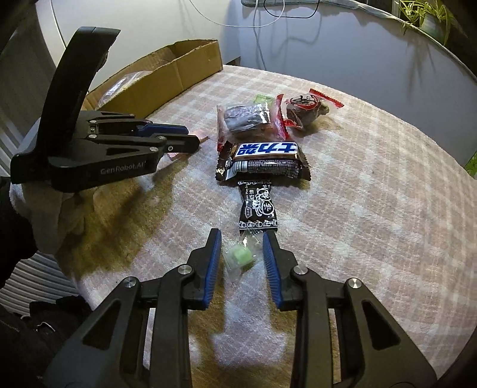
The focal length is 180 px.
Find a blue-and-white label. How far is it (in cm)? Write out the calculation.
Location: (280, 147)
Edges: (237, 150), (297, 147)
Size in the image = √((297 − 237)² + (150 − 147)²) = 60 px
Actual size ≈ 5.2 cm
Distance = focal length × actual size / size in the image = 180 × 5.2 / 60 = 15.6 cm
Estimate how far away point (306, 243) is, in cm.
12.5
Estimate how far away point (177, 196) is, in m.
0.16
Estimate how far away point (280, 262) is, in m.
0.08
